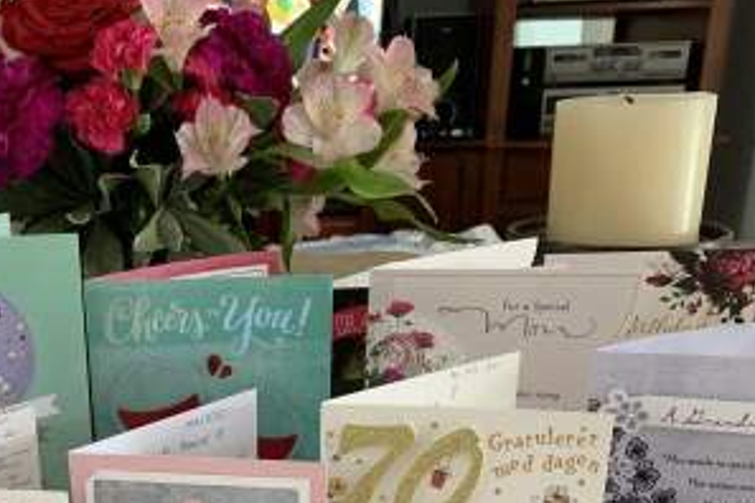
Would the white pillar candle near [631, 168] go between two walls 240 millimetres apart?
yes
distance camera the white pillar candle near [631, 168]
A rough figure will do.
around 977 millimetres
